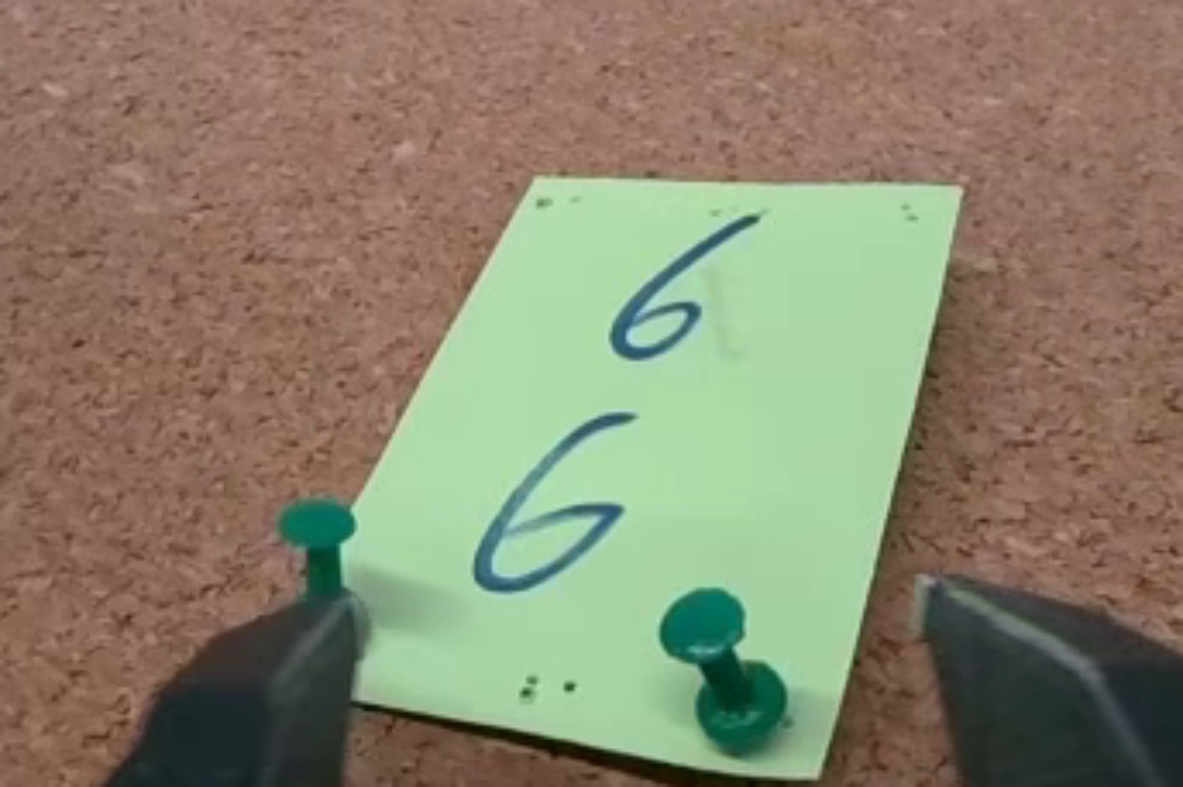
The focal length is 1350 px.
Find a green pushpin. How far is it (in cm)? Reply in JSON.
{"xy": [703, 630], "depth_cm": 11.4}
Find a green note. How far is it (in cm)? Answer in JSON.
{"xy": [703, 352], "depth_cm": 15.0}
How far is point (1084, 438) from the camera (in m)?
0.140
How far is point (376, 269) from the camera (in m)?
0.162
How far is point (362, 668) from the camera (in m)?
0.123
